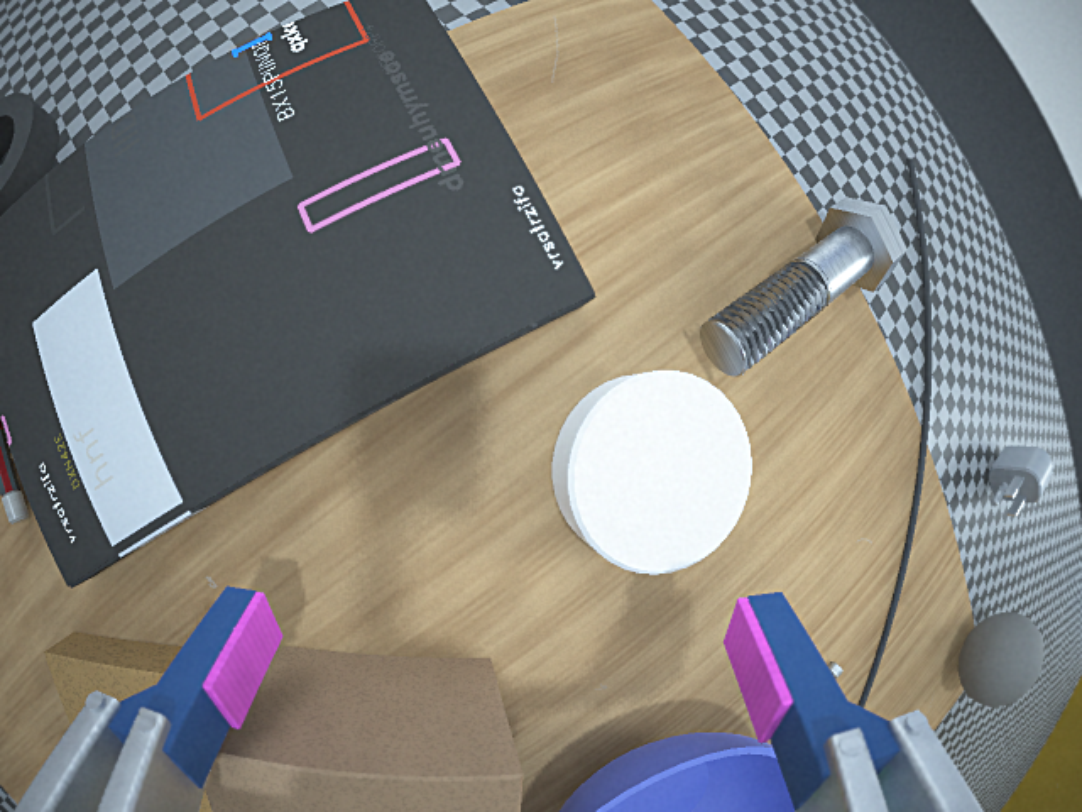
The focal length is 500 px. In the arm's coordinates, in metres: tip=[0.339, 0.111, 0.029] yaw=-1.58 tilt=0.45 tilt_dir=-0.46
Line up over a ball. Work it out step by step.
Ball: pixel (1001, 658)
Spot straight below the gripper: (476, 572)
Gap right in the picture ≈ 0.258 m
Gap up in the picture ≈ -0.088 m
Picture right, in the arm's axes = (cos(yaw), sin(yaw)) = (cos(-1.58), sin(-1.58)) = (-0.009, -1.000)
Picture up, in the arm's axes = (-sin(yaw), cos(yaw)) = (1.000, -0.009)
Move = gap right * picture right + gap up * picture up = 0.258 * (-0.009, -1.000) + (-0.088) * (1.000, -0.009) = (-0.090, -0.257) m
Target = tip + move = (0.339, 0.111) + (-0.090, -0.257) = (0.249, -0.146) m
Distance to move = sqrt((-0.090)^2 + (-0.257)^2) = 0.272 m
Lined up before moving (within 0.02 m)? 0.272 >= 0.02, so no
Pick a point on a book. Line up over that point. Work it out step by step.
Book: pixel (261, 271)
Spot straight below the gripper: (476, 572)
Gap right in the picture ≈ -0.059 m
Gap up in the picture ≈ 0.084 m
Picture right, in the arm's axes = (cos(yaw), sin(yaw)) = (cos(-1.58), sin(-1.58)) = (-0.009, -1.000)
Picture up, in the arm's axes = (-sin(yaw), cos(yaw)) = (1.000, -0.009)
Move = gap right * picture right + gap up * picture up = -0.059 * (-0.009, -1.000) + 0.084 * (1.000, -0.009) = (0.085, 0.058) m
Target = tip + move = (0.339, 0.111) + (0.085, 0.058) = (0.424, 0.169) m
Distance to move = sqrt(0.085^2 + 0.058^2) = 0.103 m
Lined up before moving (within 0.02 m)? 0.103 >= 0.02, so no
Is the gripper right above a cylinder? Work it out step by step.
Cylinder: pixel (653, 471)
Spot straight below the gripper: (476, 572)
Gap right in the picture ≈ 0.046 m
Gap up in the picture ≈ 0.030 m
Picture right, in the arm's axes = (cos(yaw), sin(yaw)) = (cos(-1.58), sin(-1.58)) = (-0.009, -1.000)
Picture up, in the arm's axes = (-sin(yaw), cos(yaw)) = (1.000, -0.009)
Move = gap right * picture right + gap up * picture up = 0.046 * (-0.009, -1.000) + 0.030 * (1.000, -0.009) = (0.030, -0.046) m
Target = tip + move = (0.339, 0.111) + (0.030, -0.046) = (0.369, 0.065) m
Distance to move = sqrt(0.030^2 + (-0.046)^2) = 0.055 m
Lined up (within 0.02 m)? 0.055 >= 0.02, so no
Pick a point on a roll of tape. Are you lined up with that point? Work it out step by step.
Roll of tape: pixel (41, 153)
Spot straight below the gripper: (476, 572)
Gap right in the picture ≈ -0.166 m
Gap up in the picture ≈ 0.142 m
Picture right, in the arm's axes = (cos(yaw), sin(yaw)) = (cos(-1.58), sin(-1.58)) = (-0.009, -1.000)
Picture up, in the arm's axes = (-sin(yaw), cos(yaw)) = (1.000, -0.009)
Move = gap right * picture right + gap up * picture up = -0.166 * (-0.009, -1.000) + 0.142 * (1.000, -0.009) = (0.143, 0.165) m
Target = tip + move = (0.339, 0.111) + (0.143, 0.165) = (0.482, 0.276) m
Distance to move = sqrt(0.143^2 + 0.165^2) = 0.218 m
Lined up (within 0.02 m)? 0.218 >= 0.02, so no
